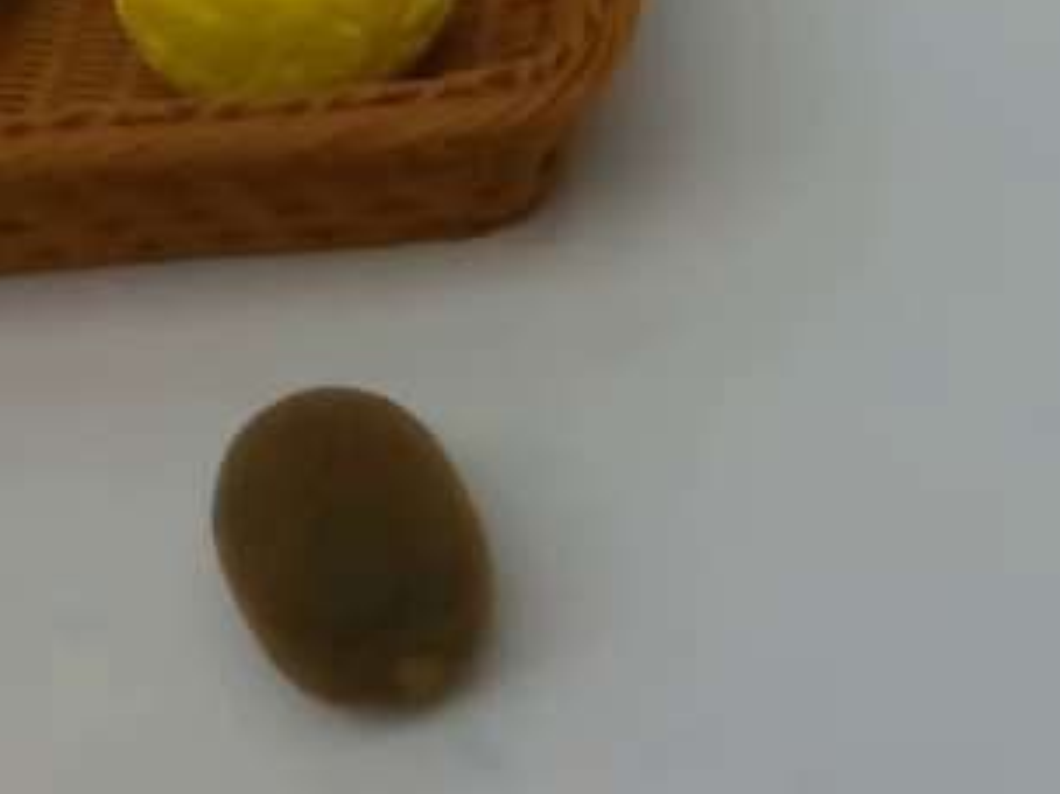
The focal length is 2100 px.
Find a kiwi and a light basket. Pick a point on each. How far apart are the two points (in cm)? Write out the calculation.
Kiwi: at (351, 547), depth: about 43.2 cm
Light basket: at (190, 173), depth: about 50.3 cm
Gap in the image plane: about 9.8 cm
Depth gap = 50.3 - 43.2 = 7.1 cm
Distance = sqrt(gap in the image plane^2 + depth gap^2) = sqrt(9.8^2 + 7.1^2) = 12.1 cm
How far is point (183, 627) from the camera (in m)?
0.471
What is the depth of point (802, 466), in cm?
49.3
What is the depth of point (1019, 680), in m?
0.444
